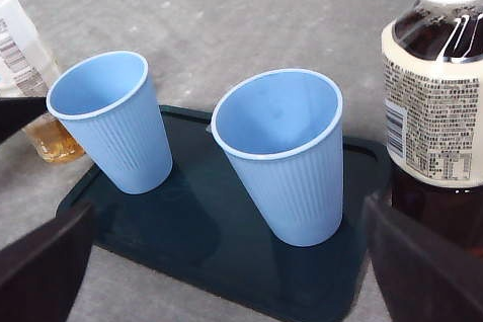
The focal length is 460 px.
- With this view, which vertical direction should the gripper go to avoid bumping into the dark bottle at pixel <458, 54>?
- Down
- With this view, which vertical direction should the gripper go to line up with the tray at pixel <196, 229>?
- Down
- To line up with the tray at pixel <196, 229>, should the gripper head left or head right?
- Left
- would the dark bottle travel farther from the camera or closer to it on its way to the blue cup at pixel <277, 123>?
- Farther
